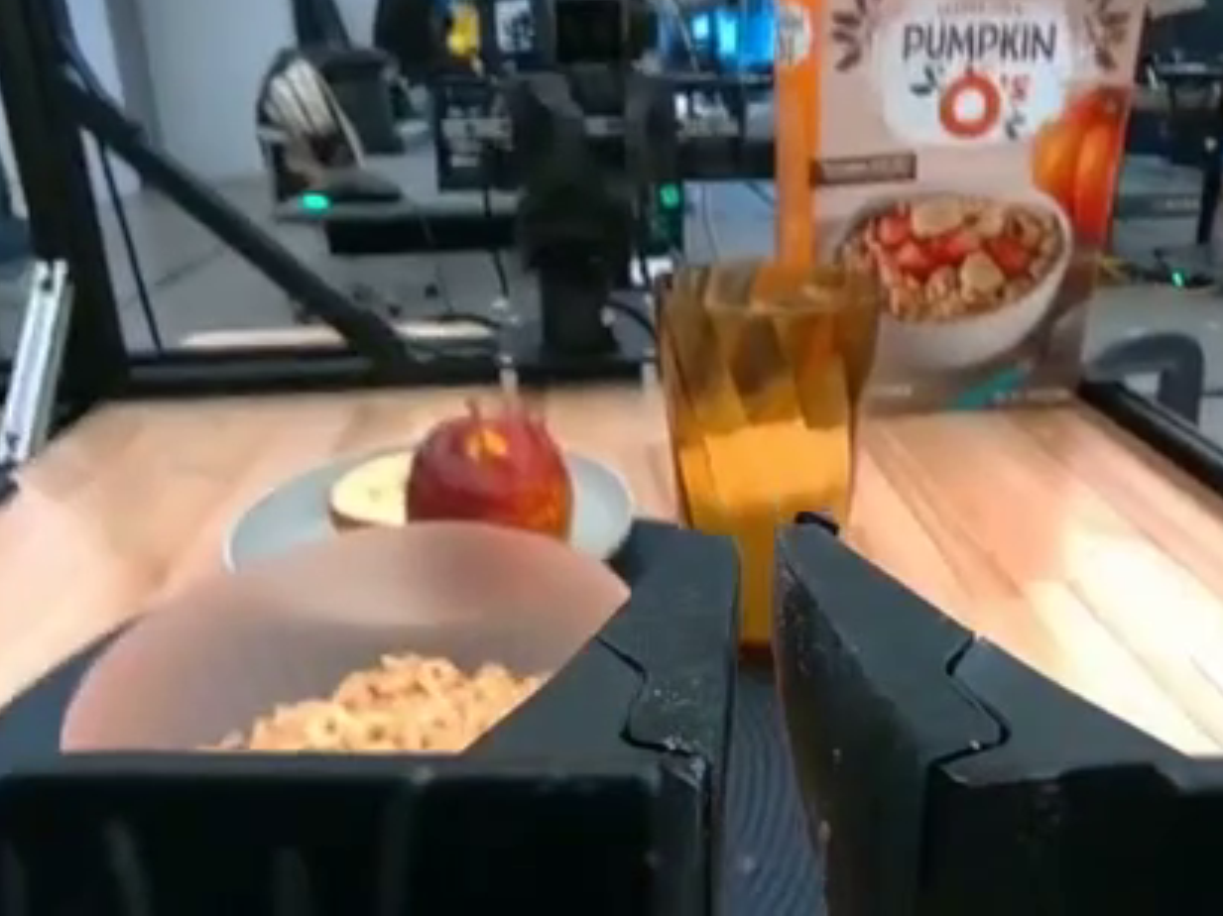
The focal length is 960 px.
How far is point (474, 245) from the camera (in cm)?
119.0
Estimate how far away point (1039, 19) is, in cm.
58.1
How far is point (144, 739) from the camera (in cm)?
29.2
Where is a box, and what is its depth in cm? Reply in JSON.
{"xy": [959, 22], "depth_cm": 58.2}
